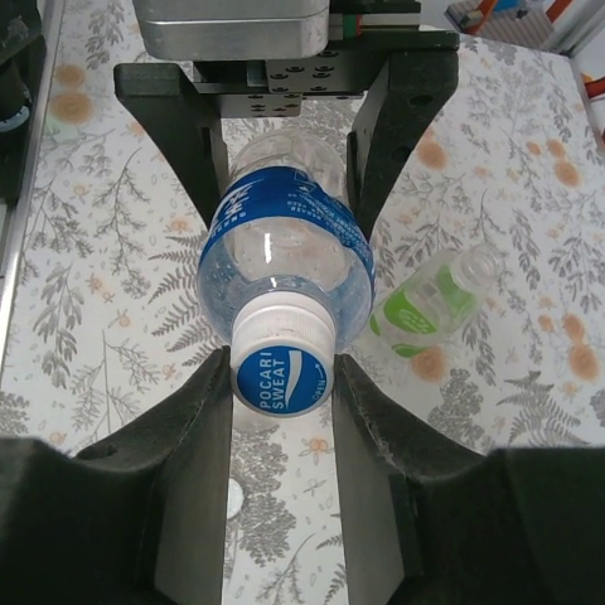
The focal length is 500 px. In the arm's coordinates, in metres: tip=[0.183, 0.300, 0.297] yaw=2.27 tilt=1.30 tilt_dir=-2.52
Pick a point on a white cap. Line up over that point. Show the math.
White cap: pixel (284, 333)
Going straight down, the gripper lands at: (285, 364)
Error right in the picture ~ -0.005 m
Error up in the picture ~ 0.003 m
Picture right, in the arm's axes = (cos(yaw), sin(yaw)) = (cos(2.27), sin(2.27)) = (-0.644, 0.765)
Picture up, in the arm's axes = (-sin(yaw), cos(yaw)) = (-0.765, -0.644)
Move = error right * picture right + error up * picture up = -0.005 * (-0.644, 0.765) + 0.003 * (-0.765, -0.644) = (0.001, -0.006) m
New position = tip + move = (0.183, 0.300) + (0.001, -0.006) = (0.184, 0.294) m
Distance to move = sqrt(0.001**2 + (-0.006)**2) = 0.006 m
Already lined up (within 0.02 m)? 0.006 < 0.02, so yes
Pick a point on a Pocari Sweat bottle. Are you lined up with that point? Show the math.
Pocari Sweat bottle: pixel (286, 274)
Going straight down, the gripper lands at: (285, 364)
Error right in the picture ~ -0.002 m
Error up in the picture ~ 0.026 m
Picture right, in the arm's axes = (cos(yaw), sin(yaw)) = (cos(2.27), sin(2.27)) = (-0.644, 0.765)
Picture up, in the arm's axes = (-sin(yaw), cos(yaw)) = (-0.765, -0.644)
Move = error right * picture right + error up * picture up = -0.002 * (-0.644, 0.765) + 0.026 * (-0.765, -0.644) = (-0.019, -0.018) m
New position = tip + move = (0.183, 0.300) + (-0.019, -0.018) = (0.164, 0.282) m
Distance to move = sqrt((-0.019)**2 + (-0.018)**2) = 0.026 m
Lined up (within 0.02 m)? 0.026 >= 0.02, so no
